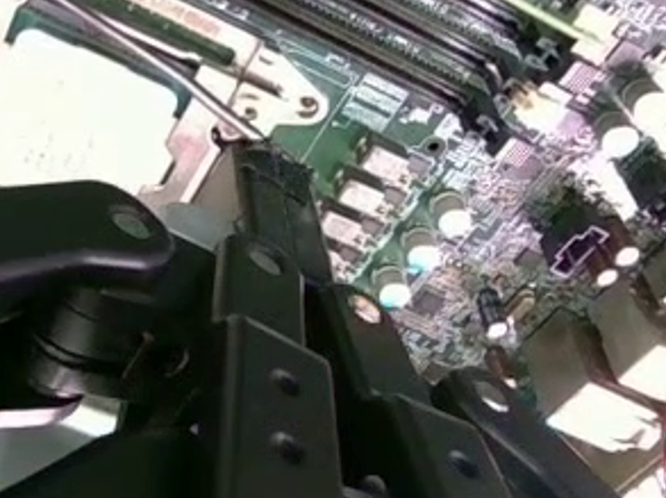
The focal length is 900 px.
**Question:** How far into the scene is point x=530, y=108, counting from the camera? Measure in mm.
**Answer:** roughly 195mm

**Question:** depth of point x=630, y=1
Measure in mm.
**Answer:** roughly 202mm

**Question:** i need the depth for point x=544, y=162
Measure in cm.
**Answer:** roughly 22.6cm

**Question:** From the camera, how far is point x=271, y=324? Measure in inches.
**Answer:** roughly 4.3in

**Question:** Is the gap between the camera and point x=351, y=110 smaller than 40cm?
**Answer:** yes

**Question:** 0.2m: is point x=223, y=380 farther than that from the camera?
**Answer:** no

